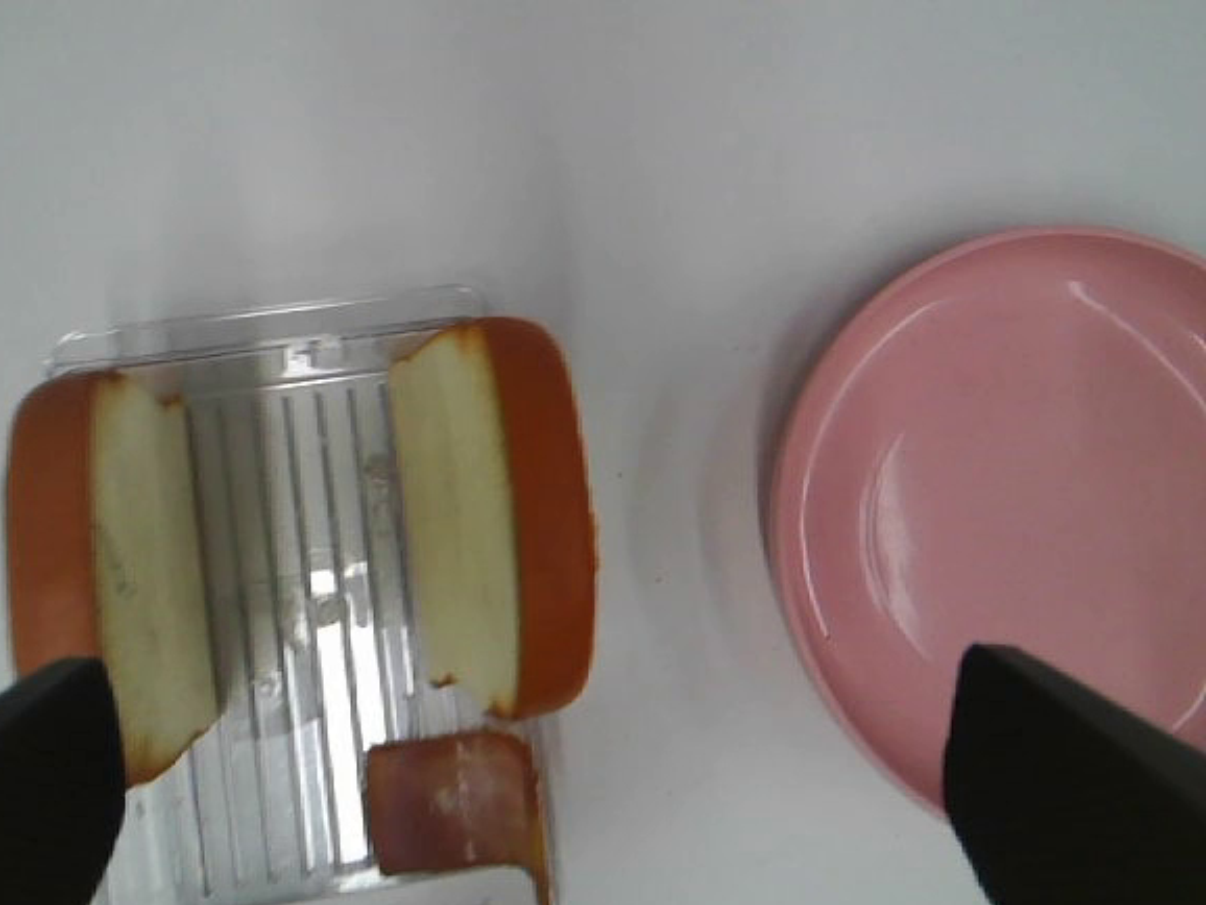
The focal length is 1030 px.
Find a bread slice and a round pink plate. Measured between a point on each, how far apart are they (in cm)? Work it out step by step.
Bread slice: at (499, 522), depth ~ 23.4 cm
Round pink plate: at (990, 478), depth ~ 37.2 cm
Difference in the image plane ~ 17.2 cm
Depth difference = 37.2 - 23.4 = 13.8 cm
Distance = sqrt(difference in the image plane**2 + depth difference**2) = sqrt(17.2**2 + 13.8**2) = 22.1 cm
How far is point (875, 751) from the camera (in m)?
0.349
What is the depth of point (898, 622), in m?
0.366
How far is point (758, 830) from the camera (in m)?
0.364
